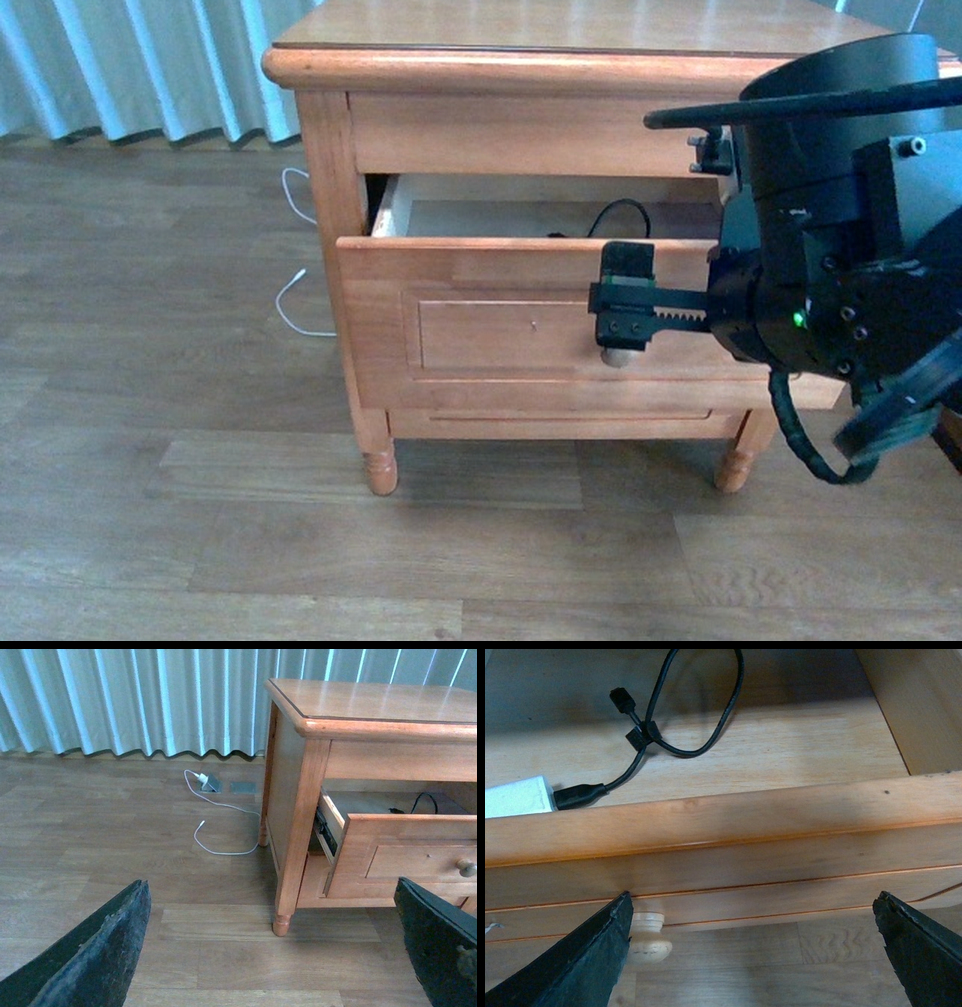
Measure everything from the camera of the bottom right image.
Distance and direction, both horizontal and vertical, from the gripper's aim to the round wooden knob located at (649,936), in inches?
Move 1.5 inches to the left and 1.1 inches down.

